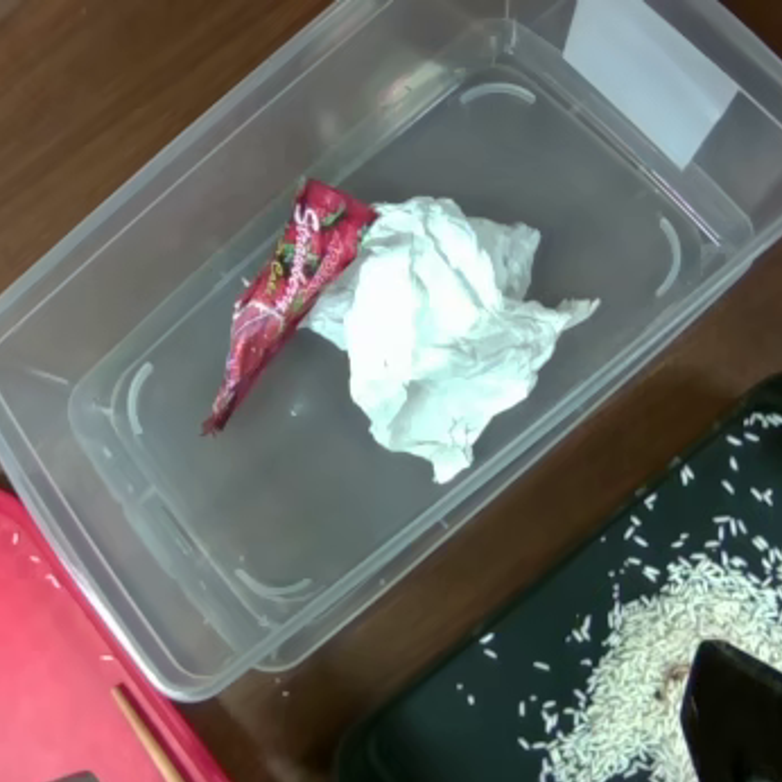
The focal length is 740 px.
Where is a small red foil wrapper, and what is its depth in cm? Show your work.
Pixel: (317, 249)
Opposite edges: (209, 432), (345, 192)
Apparent span = √((345 - 209)² + (432 - 192)²) = 276 px
Physical span ≈ 13.5 cm
Distance = focal length × physical span / apparent span = 740 × 13.5 / 276 = 36.2 cm
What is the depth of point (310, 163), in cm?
38.8
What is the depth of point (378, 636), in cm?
35.5
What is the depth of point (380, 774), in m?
0.342
